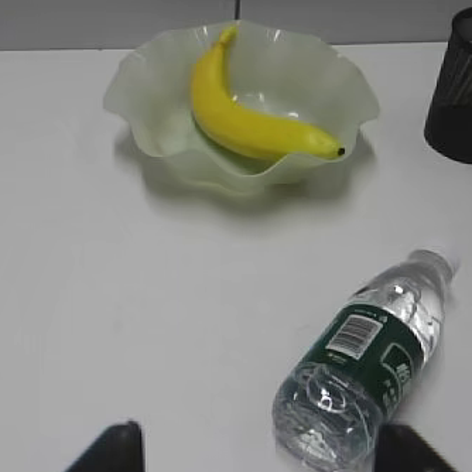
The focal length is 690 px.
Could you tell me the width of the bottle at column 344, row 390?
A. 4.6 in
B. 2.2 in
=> B
